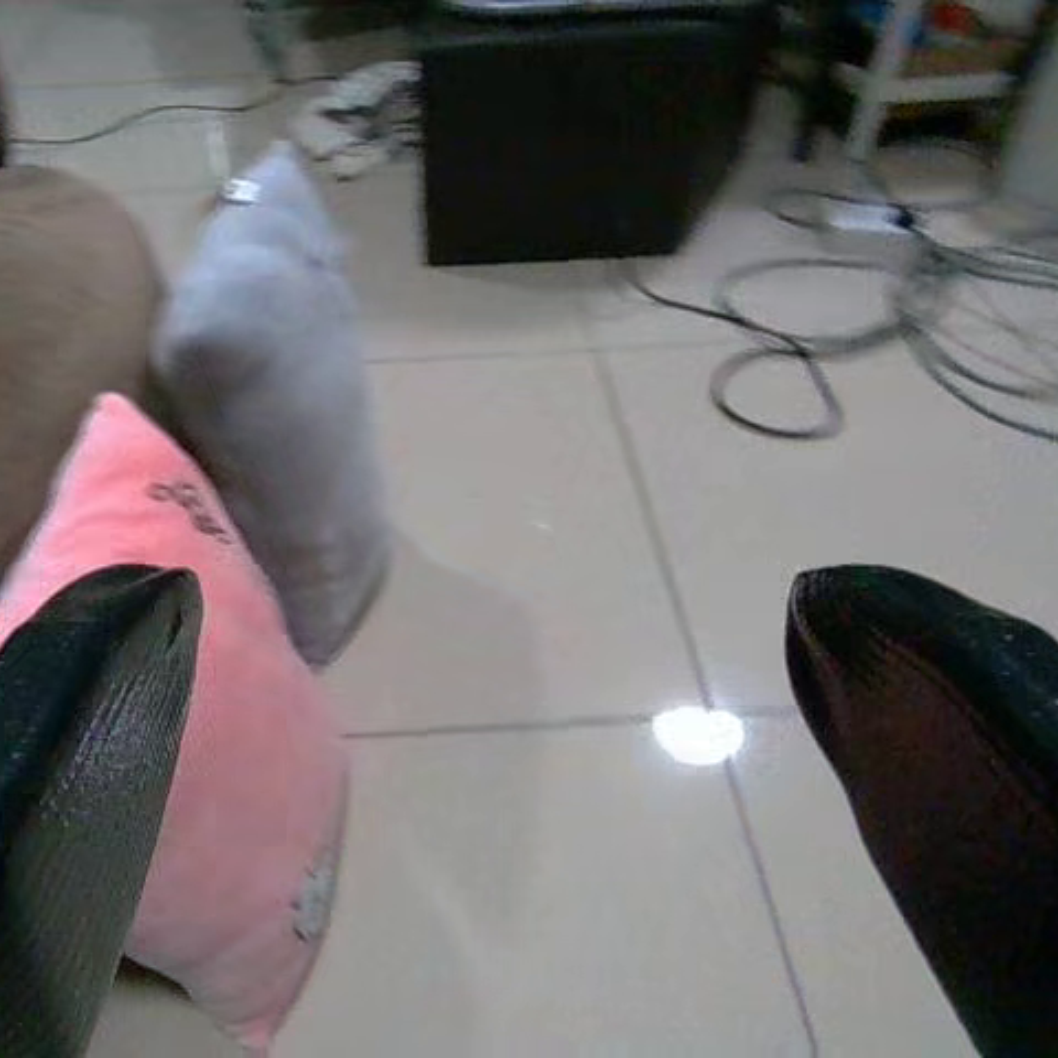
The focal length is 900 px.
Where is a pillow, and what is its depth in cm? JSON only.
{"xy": [258, 362], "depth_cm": 59.7}
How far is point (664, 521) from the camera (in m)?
0.926
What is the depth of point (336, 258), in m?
0.715
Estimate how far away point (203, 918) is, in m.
0.504
